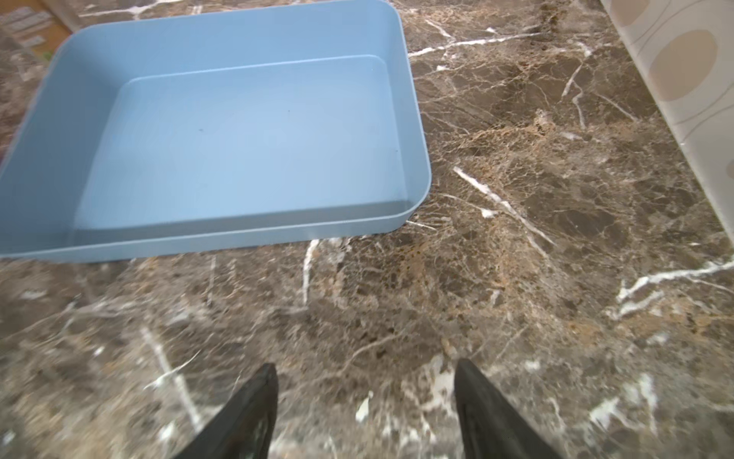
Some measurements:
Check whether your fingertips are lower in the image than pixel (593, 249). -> Yes.
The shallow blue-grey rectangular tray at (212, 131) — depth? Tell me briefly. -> 215mm.
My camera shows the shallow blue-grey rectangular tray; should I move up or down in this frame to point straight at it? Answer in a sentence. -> Shift up, then it points at the shallow blue-grey rectangular tray.
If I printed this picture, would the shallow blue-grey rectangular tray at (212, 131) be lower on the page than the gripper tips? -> No.
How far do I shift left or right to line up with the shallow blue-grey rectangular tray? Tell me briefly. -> About 130mm to the left.
